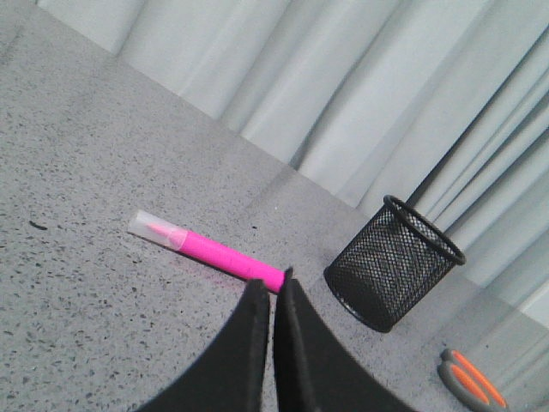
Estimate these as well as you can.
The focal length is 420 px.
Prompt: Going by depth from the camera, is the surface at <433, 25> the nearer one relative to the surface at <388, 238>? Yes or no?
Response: No.

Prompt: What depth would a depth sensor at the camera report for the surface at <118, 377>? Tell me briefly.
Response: Around 0.182 meters.

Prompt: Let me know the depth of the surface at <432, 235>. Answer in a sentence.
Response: I'd estimate 0.396 meters.

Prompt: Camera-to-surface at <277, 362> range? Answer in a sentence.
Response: That's 0.103 meters.

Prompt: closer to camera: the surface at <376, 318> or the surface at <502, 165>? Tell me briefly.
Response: Closer: the surface at <376, 318>

